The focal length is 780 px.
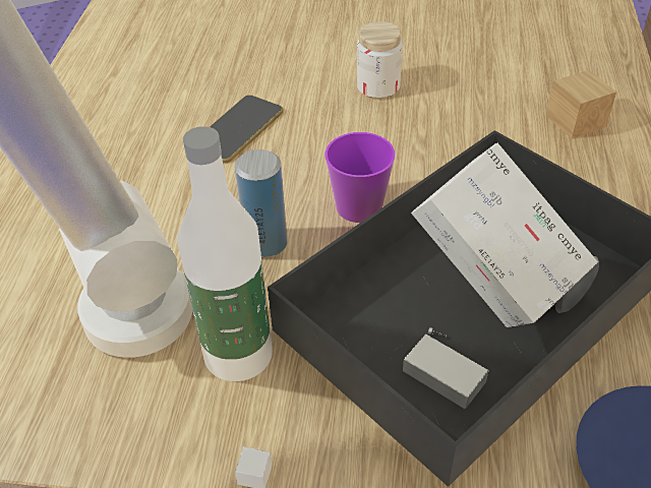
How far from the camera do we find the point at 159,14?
4.503 feet

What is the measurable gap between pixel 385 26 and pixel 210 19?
0.366 meters

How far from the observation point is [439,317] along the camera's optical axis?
0.888 metres

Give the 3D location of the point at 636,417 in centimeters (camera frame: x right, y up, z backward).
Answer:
(31.1, -17.4, -79.0)

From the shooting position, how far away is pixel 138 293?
805 millimetres

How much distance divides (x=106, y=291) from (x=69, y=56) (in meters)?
0.653

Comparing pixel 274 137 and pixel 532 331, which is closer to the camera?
pixel 532 331

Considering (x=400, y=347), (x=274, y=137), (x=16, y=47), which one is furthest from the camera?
(x=274, y=137)

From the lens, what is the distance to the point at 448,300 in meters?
0.905

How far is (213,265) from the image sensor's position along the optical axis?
0.704 meters

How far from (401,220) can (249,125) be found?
1.008 feet

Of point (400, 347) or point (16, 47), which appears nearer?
point (16, 47)

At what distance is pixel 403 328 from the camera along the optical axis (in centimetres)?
87.8

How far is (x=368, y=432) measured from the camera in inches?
31.17

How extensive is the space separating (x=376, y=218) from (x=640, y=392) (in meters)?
0.334

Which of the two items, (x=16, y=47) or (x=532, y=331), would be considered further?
(x=532, y=331)

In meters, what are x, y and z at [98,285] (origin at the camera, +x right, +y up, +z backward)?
(-0.225, -0.041, -0.770)

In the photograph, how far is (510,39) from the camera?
1.289 m

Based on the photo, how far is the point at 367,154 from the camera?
3.285ft

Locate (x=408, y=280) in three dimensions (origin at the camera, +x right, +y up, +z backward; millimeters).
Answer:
(98, -43, -928)

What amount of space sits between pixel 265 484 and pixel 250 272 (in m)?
0.205

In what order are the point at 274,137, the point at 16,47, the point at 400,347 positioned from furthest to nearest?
the point at 274,137 → the point at 400,347 → the point at 16,47

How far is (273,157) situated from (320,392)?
0.881ft
